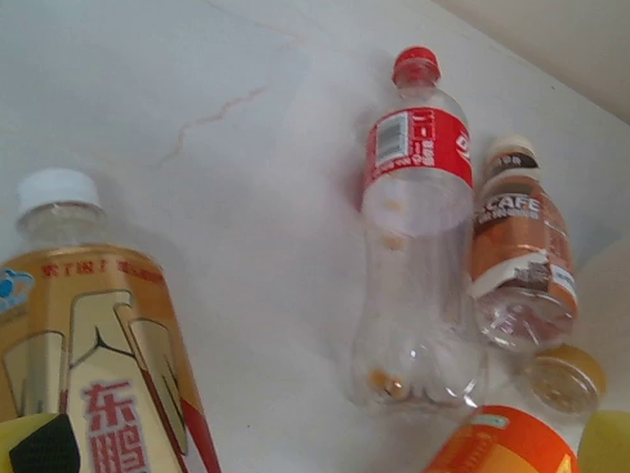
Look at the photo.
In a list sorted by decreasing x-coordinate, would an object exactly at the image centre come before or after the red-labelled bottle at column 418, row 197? After
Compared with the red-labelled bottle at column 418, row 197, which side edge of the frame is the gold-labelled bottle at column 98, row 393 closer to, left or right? Left
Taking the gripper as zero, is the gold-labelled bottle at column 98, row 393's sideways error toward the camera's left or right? Left
